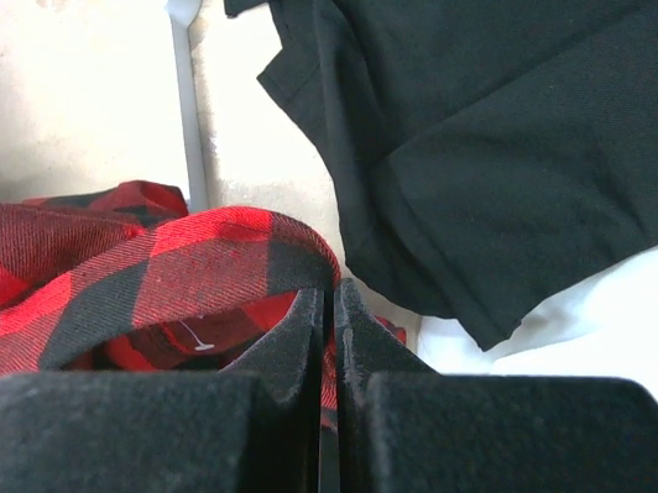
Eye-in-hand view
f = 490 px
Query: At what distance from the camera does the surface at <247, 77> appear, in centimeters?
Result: about 30.0 cm
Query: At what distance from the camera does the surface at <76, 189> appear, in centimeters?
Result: about 34.5 cm
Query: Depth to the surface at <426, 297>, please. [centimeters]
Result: about 21.4 cm
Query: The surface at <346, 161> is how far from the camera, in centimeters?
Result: about 21.7 cm
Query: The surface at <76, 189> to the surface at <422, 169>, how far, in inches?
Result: about 10.0 in
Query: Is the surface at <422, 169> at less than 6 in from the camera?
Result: no
